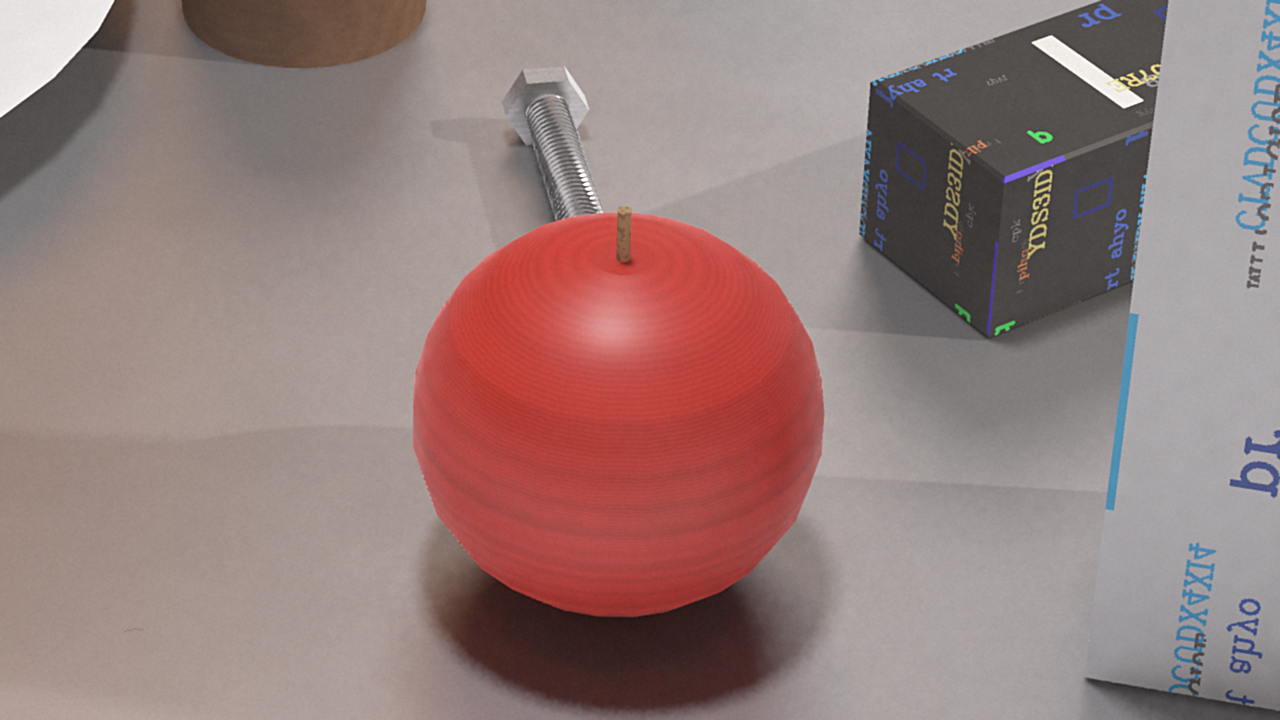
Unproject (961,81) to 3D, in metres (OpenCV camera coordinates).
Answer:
(0.065, -0.056, 0.796)

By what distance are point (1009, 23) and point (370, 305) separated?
180 mm

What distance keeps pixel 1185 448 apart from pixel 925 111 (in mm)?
136

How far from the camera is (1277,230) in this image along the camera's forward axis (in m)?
0.643

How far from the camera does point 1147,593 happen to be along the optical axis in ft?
2.272

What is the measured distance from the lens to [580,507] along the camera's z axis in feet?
2.223

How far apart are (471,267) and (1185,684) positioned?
0.606ft

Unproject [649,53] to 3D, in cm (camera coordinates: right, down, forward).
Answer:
(0.2, -6.8, 87.5)

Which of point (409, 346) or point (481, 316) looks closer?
point (481, 316)

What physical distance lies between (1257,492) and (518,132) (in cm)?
22.4

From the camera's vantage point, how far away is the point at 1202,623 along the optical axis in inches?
27.30

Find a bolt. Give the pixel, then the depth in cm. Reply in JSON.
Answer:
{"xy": [554, 136], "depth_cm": 82.4}

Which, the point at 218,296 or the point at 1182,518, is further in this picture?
the point at 218,296

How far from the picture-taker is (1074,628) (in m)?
0.719

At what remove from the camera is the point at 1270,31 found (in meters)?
0.622

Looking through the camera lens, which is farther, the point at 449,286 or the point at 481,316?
the point at 449,286

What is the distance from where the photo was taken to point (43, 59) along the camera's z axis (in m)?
0.830

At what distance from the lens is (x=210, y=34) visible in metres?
0.870
